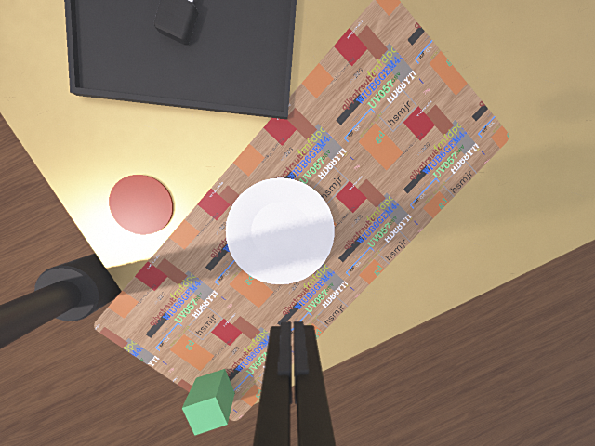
Seen from the camera, the tray seen at (x=175, y=73) lies at a depth of 0.303 m.
The camera sees the plate seen at (x=280, y=230) at a depth of 0.345 m.
As the crow flies, the plate seen at (x=280, y=230) to the cube seen at (x=209, y=401) is 0.282 m.
Along the camera's viewing axis, the coaster seen at (x=140, y=204) is 0.327 m out.
In camera coordinates, the cube seen at (x=209, y=401) has a depth of 0.327 m.
Pixel (x=528, y=399) is farther from the camera than pixel (x=589, y=6) by 0.926 m.
The range from the camera to pixel (x=410, y=222) is 0.362 m.
